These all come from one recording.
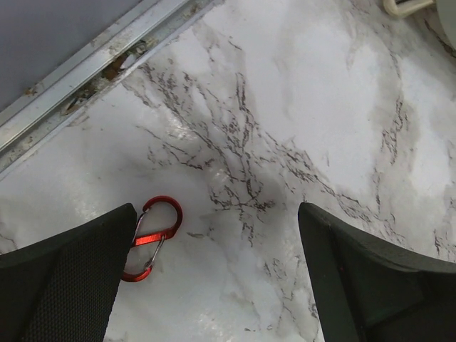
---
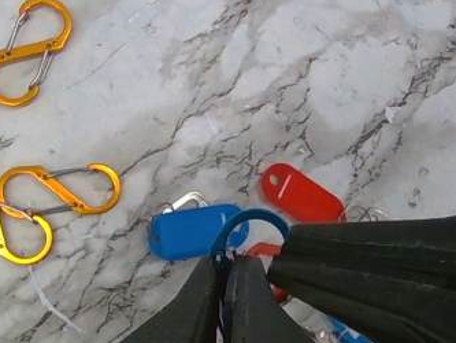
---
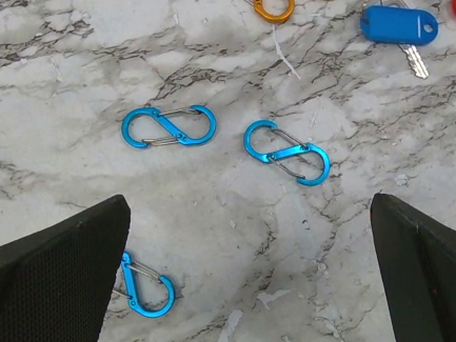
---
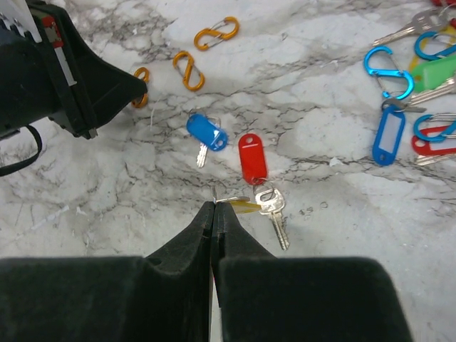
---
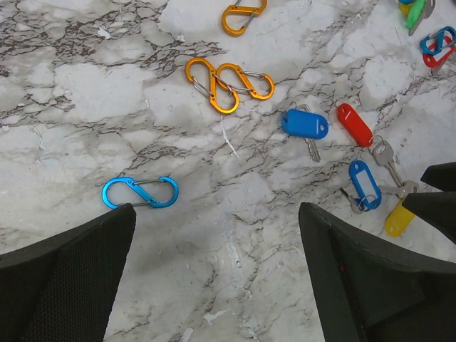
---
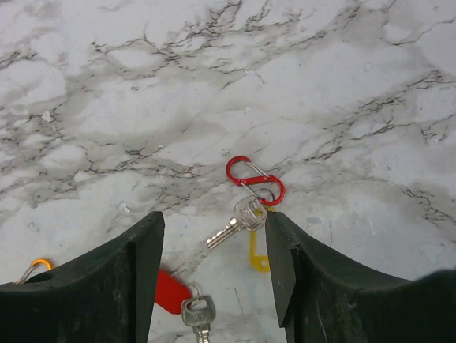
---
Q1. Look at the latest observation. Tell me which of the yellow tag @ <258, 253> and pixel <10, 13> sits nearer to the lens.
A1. The yellow tag @ <258, 253>

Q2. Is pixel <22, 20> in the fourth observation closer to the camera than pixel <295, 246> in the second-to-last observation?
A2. Yes

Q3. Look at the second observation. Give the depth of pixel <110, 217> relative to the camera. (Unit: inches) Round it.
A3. 10 inches

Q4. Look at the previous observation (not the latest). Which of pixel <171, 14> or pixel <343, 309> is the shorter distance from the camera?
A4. Pixel <343, 309>

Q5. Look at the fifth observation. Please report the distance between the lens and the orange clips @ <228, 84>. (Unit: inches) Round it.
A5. 9 inches

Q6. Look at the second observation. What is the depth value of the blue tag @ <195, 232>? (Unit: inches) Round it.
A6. 10 inches

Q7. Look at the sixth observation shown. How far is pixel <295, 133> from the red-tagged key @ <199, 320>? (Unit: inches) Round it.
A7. 6 inches

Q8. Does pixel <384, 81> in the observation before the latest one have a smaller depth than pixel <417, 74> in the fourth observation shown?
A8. No

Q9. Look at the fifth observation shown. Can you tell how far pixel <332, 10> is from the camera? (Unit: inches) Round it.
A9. 10 inches

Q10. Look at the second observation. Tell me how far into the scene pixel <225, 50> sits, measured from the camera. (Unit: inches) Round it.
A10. 10 inches

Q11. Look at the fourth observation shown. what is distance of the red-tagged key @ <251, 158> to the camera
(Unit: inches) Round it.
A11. 10 inches

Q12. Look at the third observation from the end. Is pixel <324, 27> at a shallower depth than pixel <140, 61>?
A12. Yes

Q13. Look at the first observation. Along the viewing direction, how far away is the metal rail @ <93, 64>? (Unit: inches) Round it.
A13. 6 inches

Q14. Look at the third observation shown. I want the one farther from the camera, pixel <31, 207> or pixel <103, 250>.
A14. Pixel <31, 207>

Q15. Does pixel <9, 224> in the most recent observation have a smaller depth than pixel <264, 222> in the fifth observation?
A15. No

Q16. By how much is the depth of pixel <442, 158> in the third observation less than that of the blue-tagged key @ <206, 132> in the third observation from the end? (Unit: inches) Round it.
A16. 2 inches

